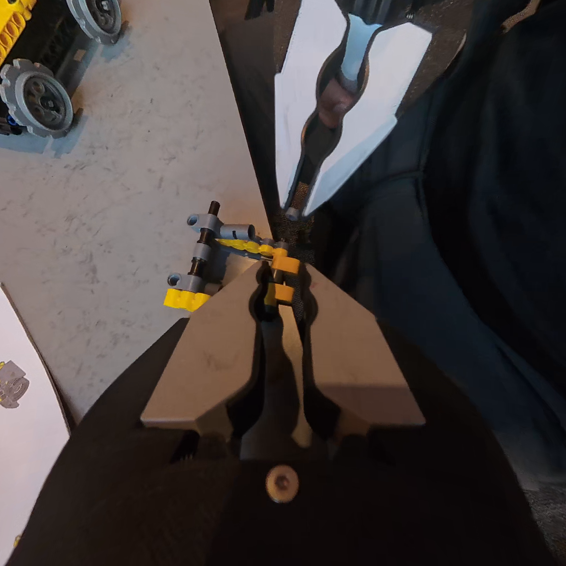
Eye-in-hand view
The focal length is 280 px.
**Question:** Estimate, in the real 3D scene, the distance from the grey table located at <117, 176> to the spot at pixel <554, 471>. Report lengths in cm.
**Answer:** Approx. 36.4 cm

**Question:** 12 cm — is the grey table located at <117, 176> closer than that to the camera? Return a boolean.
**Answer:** False

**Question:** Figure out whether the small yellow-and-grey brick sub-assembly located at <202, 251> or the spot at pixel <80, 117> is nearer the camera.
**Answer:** The small yellow-and-grey brick sub-assembly located at <202, 251>

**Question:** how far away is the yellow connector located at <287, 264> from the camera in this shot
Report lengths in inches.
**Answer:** Approx. 5.8 in

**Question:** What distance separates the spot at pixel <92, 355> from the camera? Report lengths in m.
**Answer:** Approx. 0.153 m

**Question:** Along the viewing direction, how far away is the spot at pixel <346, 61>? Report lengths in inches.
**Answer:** Approx. 6.4 in

